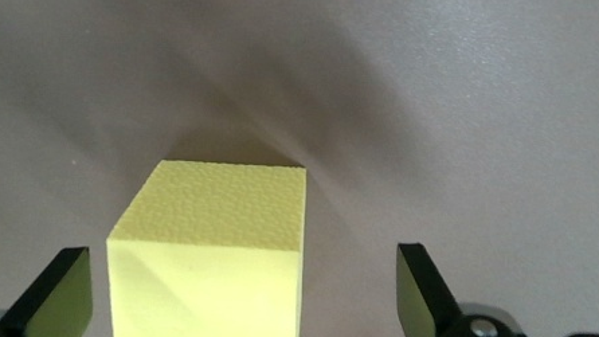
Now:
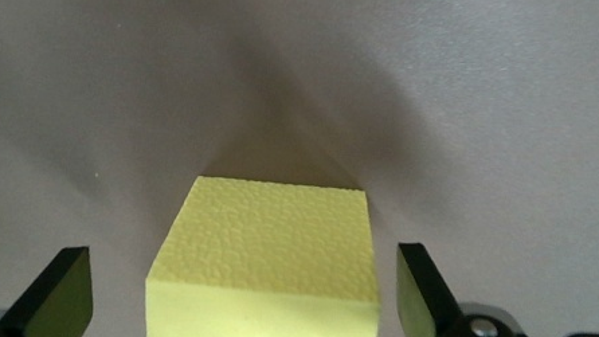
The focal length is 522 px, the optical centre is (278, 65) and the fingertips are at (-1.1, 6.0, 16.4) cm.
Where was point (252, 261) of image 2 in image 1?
[197, 224]
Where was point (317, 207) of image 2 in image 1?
[261, 181]
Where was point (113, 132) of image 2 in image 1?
[89, 123]
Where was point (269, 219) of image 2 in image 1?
[218, 192]
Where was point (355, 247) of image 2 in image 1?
[287, 211]
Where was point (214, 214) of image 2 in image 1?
[171, 189]
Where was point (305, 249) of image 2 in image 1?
[244, 213]
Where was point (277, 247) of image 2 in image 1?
[221, 213]
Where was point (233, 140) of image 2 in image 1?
[191, 127]
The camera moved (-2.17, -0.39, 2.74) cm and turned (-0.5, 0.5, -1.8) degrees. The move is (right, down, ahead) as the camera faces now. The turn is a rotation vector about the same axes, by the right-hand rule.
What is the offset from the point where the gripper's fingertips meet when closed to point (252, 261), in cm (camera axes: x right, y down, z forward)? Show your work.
Match in image 1: (197, 224)
Lens distortion: small
Without the rotation = (197, 224) rotated by (0.5, -0.5, 1.8) degrees = (188, 217)
Disparity in x = 188 − 252 = -64 px
Pixels from centre = 188 − 278 = -90 px
Depth = (focal length × move right − pixels from centre × move ahead) / disparity = (522 × (-2.17) − (-90) × 2.74) / (-64) = (-1132.74 − (-246.6)) / (-64) = -886.14 / (-64) = 13.8 cm
Right of the camera = (x − centre x) × depth / focal length = (252 − 278) × 13.8 / 522 = -0.7 cm
Down from the camera = (y − centre y) × depth / focal length = (261 − 65) × 13.8 / 522 = 5.2 cm
Offset = (right, down, depth) − fingertips = (-0.7, 5.2, 13.8) − (-1.1, 6.0, 16.4) = (0.4, -0.8, -2.6) cm
Is that point where the fingertips would close? maybe
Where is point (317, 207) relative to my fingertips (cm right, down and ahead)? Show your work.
Match in image 1: (261, 181)
Lens distortion: small
Without the rotation = (261, 181) rotated by (0.5, -0.5, 1.8) degrees = (253, 176)
Disparity in x = 253 − 317 = -64 px
Pixels from centre = 253 − 278 = -25 px
Depth = (focal length × move right − pixels from centre × move ahead) / disparity = (522 × (-2.17) − (-25) × 2.74) / (-64) = (-1132.74 − (-68.5)) / (-64) = -1064.24 / (-64) = 16.6 cm
Right of the camera = (x − centre x) × depth / focal length = (317 − 278) × 16.6 / 522 = 1.2 cm
Down from the camera = (y − centre y) × depth / focal length = (207 − 65) × 16.6 / 522 = 4.5 cm
Offset = (right, down, depth) − fingertips = (1.2, 4.5, 16.6) − (-1.1, 6.0, 16.4) = (2.3, -1.5, 0.2) cm
Is that point where the fingertips would close? maybe
